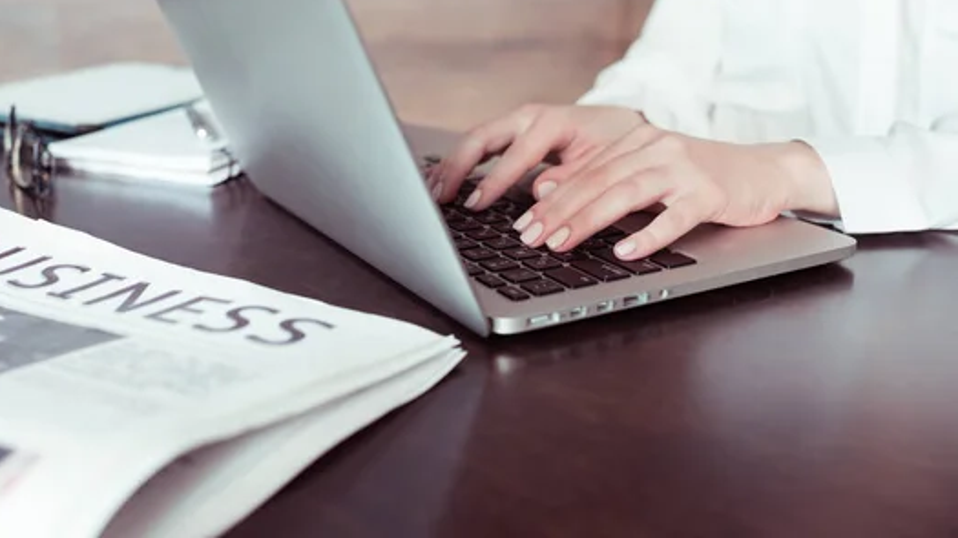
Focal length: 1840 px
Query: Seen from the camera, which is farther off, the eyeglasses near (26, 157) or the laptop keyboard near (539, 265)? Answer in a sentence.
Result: Of the eyeglasses near (26, 157) and the laptop keyboard near (539, 265), the one sitting further away is the eyeglasses.
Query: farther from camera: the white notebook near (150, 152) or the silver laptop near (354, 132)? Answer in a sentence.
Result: Of the pair the white notebook near (150, 152) and the silver laptop near (354, 132), the one farther out is the white notebook.
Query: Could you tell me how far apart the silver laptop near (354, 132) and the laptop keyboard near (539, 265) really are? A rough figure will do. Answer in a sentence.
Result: From the silver laptop near (354, 132) to the laptop keyboard near (539, 265) it is 14 cm.
